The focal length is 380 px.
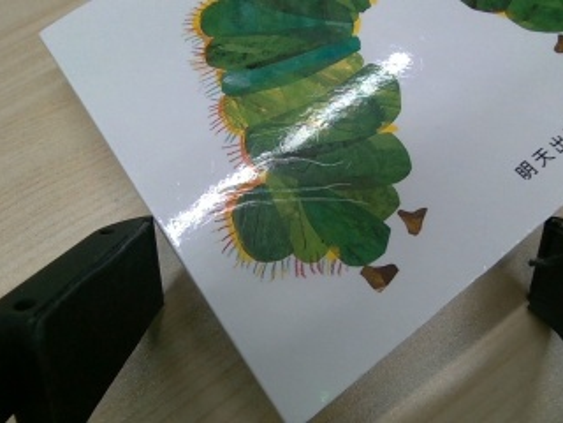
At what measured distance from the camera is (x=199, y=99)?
0.331 feet

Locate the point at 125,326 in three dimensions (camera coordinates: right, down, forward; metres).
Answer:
(-0.028, 0.021, 0.072)

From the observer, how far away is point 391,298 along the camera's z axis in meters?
0.08

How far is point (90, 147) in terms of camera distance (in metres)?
0.12

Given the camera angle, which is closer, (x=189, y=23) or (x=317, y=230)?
(x=317, y=230)

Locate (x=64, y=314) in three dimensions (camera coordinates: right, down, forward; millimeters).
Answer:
(-31, 15, 57)

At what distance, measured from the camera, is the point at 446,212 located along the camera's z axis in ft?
0.27

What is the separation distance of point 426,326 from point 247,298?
4.6 cm

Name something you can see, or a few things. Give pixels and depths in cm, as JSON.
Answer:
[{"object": "book", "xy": [363, 133], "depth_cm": 9.1}]

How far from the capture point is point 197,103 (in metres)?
0.10

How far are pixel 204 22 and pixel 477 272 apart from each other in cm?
9.8

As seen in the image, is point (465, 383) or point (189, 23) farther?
point (189, 23)

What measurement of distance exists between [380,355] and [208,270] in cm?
3.8

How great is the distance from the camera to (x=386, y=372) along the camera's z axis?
3.43 inches

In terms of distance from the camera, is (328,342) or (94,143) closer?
(328,342)

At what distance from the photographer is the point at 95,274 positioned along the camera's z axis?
0.209 feet

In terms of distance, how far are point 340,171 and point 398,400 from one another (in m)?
0.05

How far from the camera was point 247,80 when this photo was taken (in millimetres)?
102
